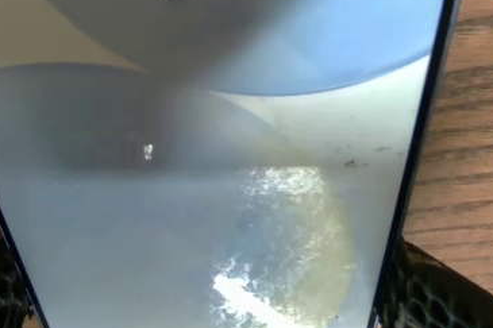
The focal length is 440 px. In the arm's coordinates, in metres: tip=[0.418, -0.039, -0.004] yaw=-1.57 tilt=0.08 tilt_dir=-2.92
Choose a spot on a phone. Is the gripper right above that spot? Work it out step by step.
Phone: at (181, 118)
Where the gripper would land: (206, 260)
Offset right in the image ≈ -0.004 m
Offset up in the image ≈ 0.038 m
Image right, in the arm's axes = (cos(yaw), sin(yaw)) = (cos(-1.57), sin(-1.57)) = (0.001, -1.000)
Image up, in the arm's axes = (-sin(yaw), cos(yaw)) = (1.000, 0.001)
Move = offset right * image right + offset up * image up = -0.004 * (0.001, -1.000) + 0.038 * (1.000, 0.001) = (0.038, 0.004) m
New position = tip + move = (0.418, -0.039) + (0.038, 0.004) = (0.456, -0.035) m
Distance to move = sqrt(0.038^2 + 0.004^2) = 0.038 m
Lined up (within 0.02 m)? 0.038 >= 0.02, so no
